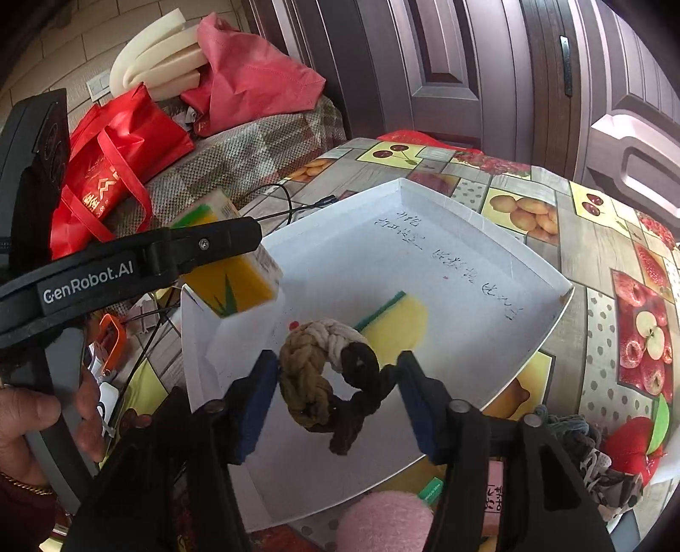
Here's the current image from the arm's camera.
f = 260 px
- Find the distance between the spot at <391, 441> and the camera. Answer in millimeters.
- roughly 155 mm
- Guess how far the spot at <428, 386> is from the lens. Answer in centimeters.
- roughly 8.8 cm
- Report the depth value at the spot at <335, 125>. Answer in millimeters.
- roughly 607 mm
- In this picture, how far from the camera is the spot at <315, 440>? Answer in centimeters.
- roughly 16.6 cm
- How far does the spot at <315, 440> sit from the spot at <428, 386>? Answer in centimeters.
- roughly 11.9 cm
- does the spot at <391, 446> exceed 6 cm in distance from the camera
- yes
